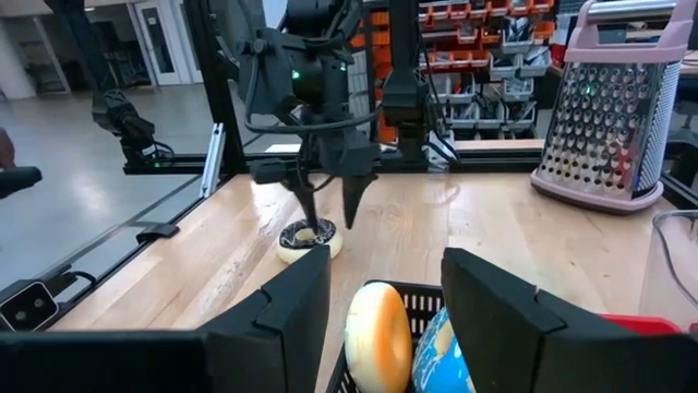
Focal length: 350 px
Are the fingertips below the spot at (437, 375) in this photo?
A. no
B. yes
A. no
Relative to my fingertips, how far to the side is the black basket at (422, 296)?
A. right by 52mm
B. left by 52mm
A. right by 52mm
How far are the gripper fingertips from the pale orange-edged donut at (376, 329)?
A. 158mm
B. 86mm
A. 158mm
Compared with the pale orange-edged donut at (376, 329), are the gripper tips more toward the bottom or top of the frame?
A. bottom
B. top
B. top
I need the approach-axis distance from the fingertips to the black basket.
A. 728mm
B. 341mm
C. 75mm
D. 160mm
D. 160mm
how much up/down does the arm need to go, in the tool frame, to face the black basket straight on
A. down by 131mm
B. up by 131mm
A. down by 131mm
